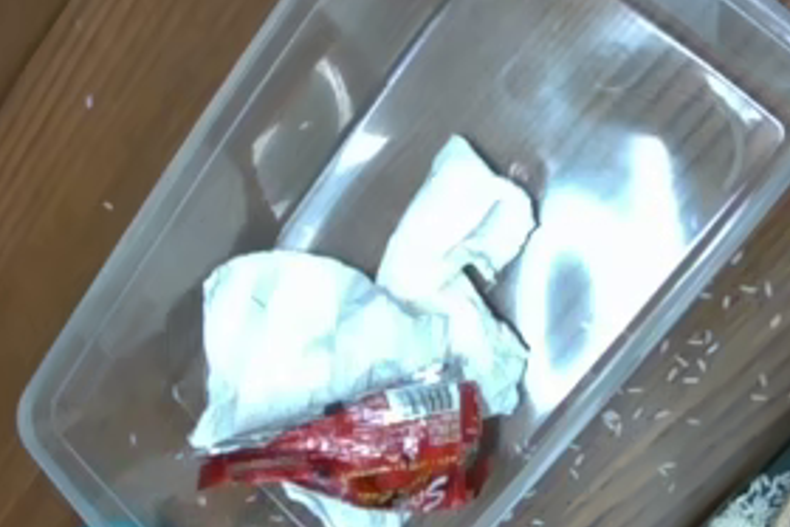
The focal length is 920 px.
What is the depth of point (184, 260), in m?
0.414
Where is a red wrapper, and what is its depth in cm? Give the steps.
Pixel: (385, 452)
Edge pixels: (238, 446), (478, 446)
Size in pixels = 478 - 238 = 240 px
Physical size ≈ 11.1 cm
Depth = focal length × physical size / size in pixels = 920 × 11.1 / 240 = 42.5 cm
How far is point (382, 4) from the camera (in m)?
0.389
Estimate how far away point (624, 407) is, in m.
0.408
